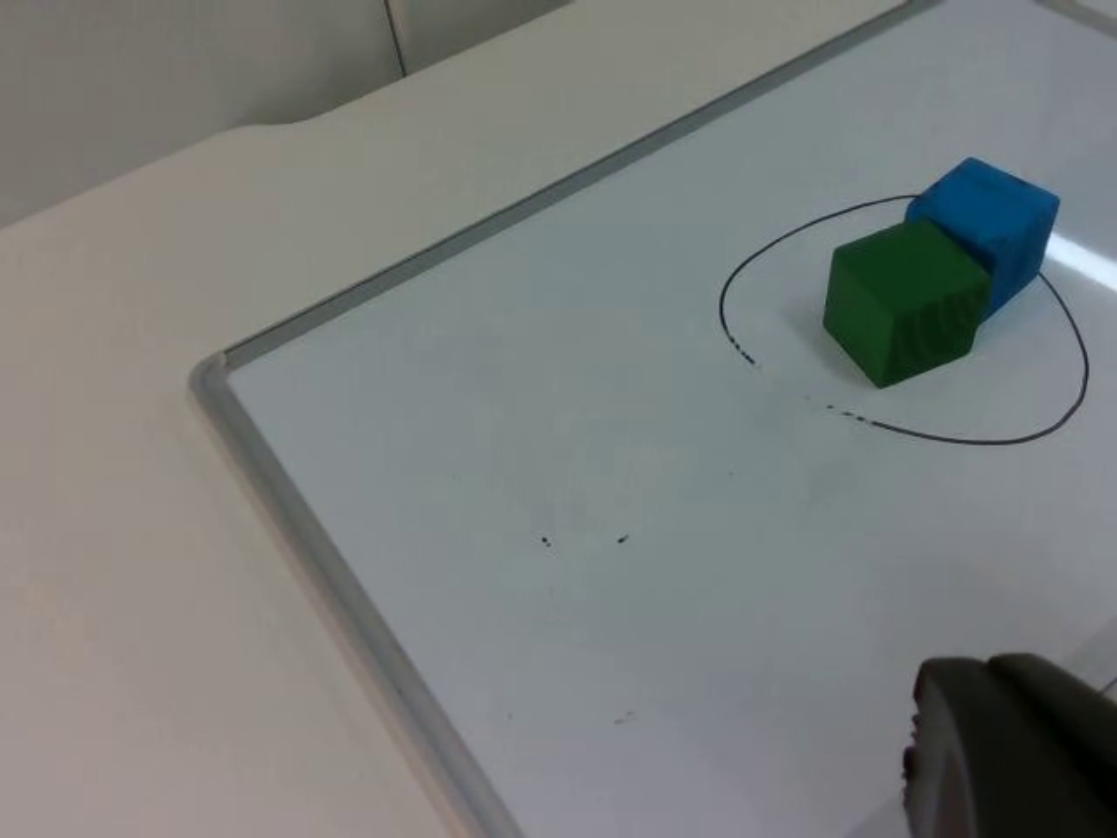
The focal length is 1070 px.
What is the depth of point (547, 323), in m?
0.552
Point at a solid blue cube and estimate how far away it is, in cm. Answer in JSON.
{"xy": [990, 210], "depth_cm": 49.2}
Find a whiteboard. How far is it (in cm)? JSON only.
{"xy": [650, 585], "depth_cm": 44.2}
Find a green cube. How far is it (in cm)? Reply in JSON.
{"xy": [904, 295], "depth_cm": 46.5}
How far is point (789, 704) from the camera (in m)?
0.402
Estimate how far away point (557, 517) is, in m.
0.471
